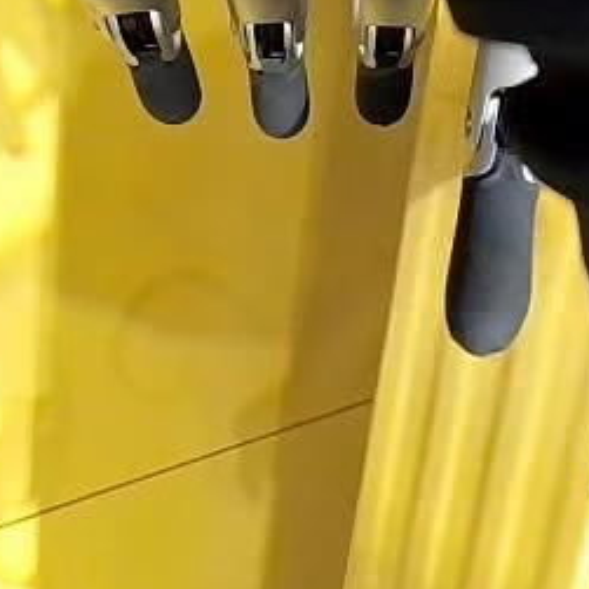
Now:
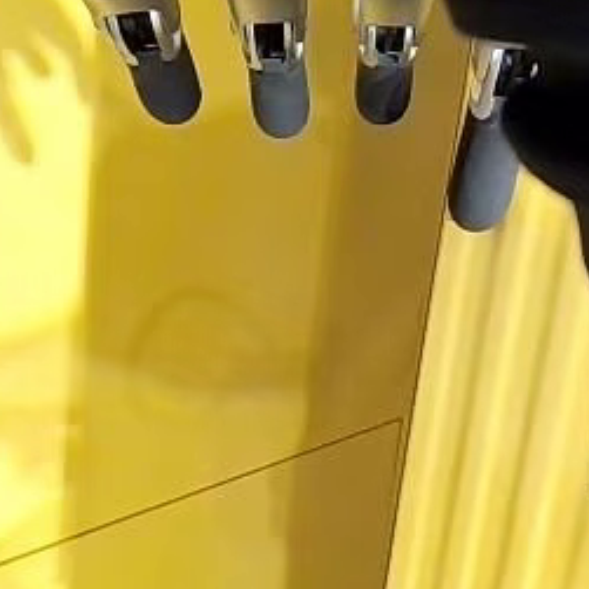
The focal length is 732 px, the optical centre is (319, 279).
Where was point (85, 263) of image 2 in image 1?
[54, 230]
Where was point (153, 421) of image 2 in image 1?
[127, 395]
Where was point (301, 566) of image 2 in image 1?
[280, 544]
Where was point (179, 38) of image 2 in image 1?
on the gripper
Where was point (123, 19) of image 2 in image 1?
on the gripper
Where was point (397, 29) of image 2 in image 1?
on the gripper
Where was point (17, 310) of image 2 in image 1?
out of view
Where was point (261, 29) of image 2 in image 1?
on the gripper
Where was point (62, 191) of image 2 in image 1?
[29, 152]
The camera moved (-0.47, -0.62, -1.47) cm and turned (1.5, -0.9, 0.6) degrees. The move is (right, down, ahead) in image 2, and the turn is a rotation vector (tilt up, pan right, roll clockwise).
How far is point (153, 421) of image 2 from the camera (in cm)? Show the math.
Same point in image 1: (127, 395)
Lens distortion: small
Without the rotation = (127, 395) rotated by (-1.5, 0.9, -0.6) degrees = (140, 416)
Parallax in x = 140 − 153 = -13 px
Pixels from centre = 140 − 319 = -179 px
Depth = (focal length × move right − pixels from centre × move ahead) ÷ parallax = (732 × (-0.47) − (-179) × (-1.47)) ÷ (-13) = (-344.04 − 263.13) ÷ (-13) = -607.17 ÷ (-13) = 46.7 cm
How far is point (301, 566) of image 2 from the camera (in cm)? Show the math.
Same point in image 1: (280, 544)
Lens distortion: small
Without the rotation = (280, 544) rotated by (-1.5, 0.9, -0.6) degrees = (294, 566)
Parallax in x = 294 − 301 = -7 px, too small to triangulate
Depth ≈ 58.3 cm
